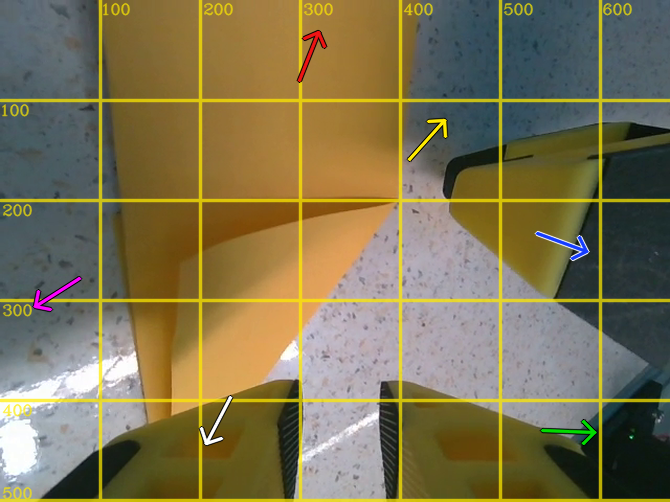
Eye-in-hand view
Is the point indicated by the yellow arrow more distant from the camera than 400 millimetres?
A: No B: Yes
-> A
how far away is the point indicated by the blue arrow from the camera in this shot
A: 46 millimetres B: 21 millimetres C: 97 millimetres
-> C
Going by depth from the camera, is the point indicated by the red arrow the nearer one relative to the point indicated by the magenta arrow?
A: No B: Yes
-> A
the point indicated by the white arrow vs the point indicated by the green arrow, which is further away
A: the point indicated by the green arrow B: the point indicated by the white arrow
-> A
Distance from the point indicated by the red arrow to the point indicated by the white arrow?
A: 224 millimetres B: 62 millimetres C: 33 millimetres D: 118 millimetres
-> D
